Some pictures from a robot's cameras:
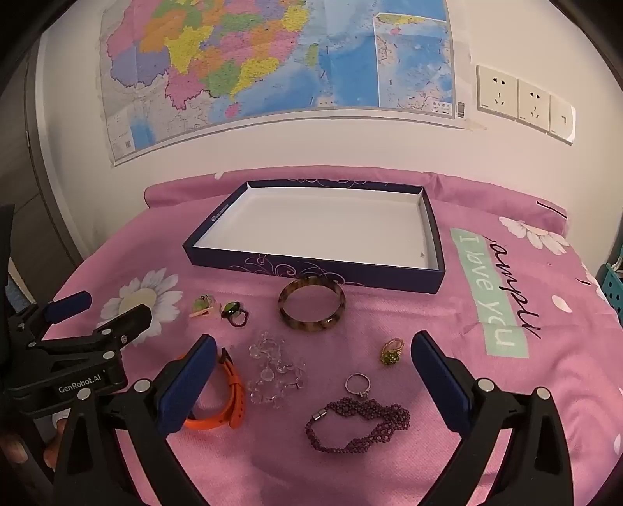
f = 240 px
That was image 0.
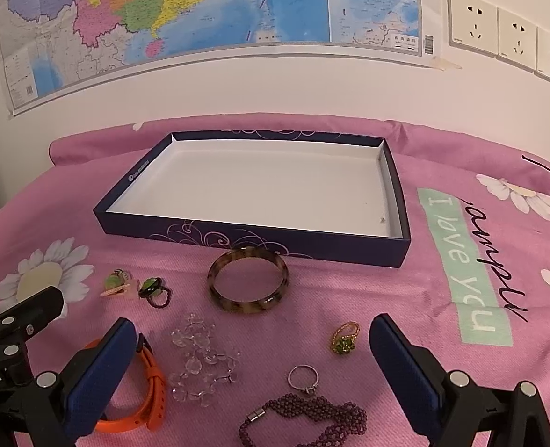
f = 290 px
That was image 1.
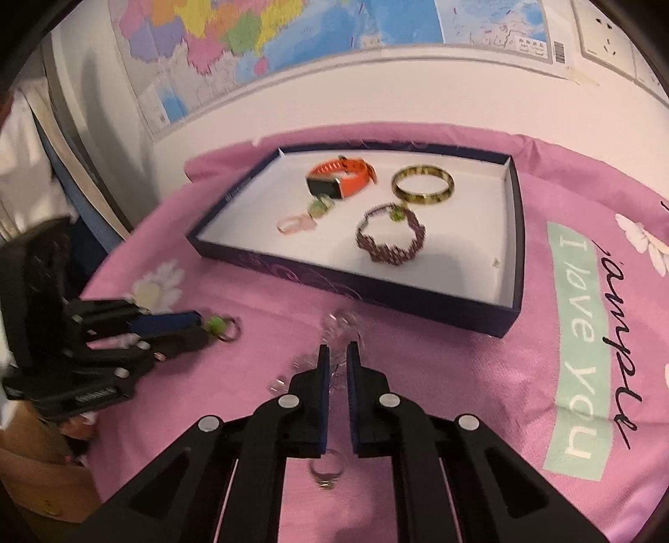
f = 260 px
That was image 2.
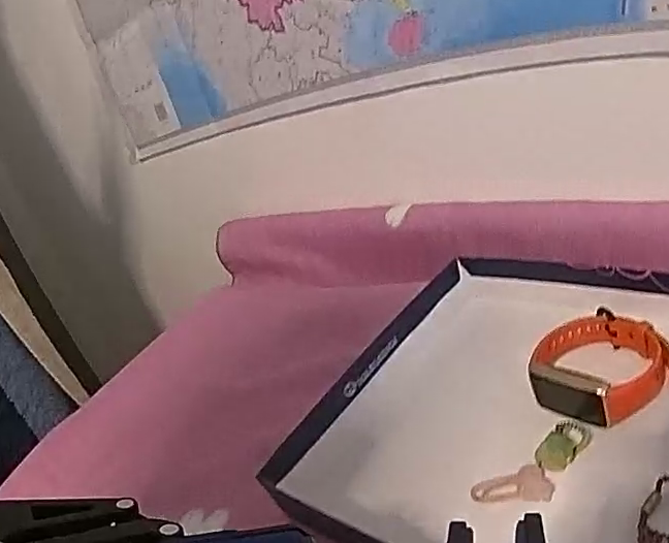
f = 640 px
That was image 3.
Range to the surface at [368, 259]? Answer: approx. 0.535m
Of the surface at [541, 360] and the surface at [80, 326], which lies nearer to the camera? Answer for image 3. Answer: the surface at [541, 360]
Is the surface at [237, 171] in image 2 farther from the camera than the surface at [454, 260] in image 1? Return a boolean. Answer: true
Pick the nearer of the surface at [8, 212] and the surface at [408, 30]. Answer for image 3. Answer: the surface at [408, 30]
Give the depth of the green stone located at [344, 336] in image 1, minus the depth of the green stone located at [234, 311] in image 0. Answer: -0.041m
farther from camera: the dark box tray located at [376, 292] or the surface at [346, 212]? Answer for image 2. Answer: the surface at [346, 212]
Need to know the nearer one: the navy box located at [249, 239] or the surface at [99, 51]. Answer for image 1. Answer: the navy box located at [249, 239]
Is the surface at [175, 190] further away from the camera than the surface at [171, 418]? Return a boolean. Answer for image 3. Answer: true
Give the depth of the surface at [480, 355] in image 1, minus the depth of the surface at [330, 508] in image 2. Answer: 0.053m
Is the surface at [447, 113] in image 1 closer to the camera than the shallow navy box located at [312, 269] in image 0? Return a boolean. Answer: false
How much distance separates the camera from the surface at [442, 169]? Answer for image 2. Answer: approx. 0.233m
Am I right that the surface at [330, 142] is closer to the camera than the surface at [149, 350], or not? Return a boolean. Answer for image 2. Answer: false
